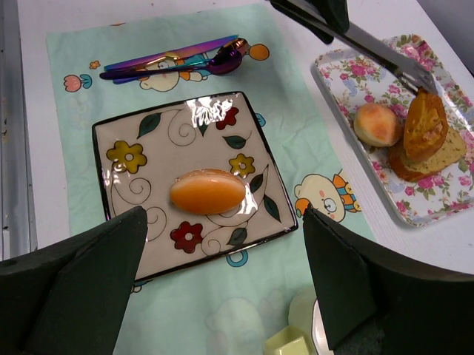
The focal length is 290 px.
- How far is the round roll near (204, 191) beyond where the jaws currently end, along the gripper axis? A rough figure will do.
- 11 cm.
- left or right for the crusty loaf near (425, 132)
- Right.
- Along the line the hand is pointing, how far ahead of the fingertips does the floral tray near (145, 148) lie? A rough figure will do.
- 19 cm.
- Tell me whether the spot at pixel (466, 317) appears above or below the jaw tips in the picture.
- Below.
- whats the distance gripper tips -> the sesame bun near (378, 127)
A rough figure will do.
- 31 cm.
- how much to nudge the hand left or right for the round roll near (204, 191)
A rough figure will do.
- 3 cm left.
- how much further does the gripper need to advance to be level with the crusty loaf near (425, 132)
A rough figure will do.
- 19 cm.
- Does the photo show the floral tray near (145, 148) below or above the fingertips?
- Above.
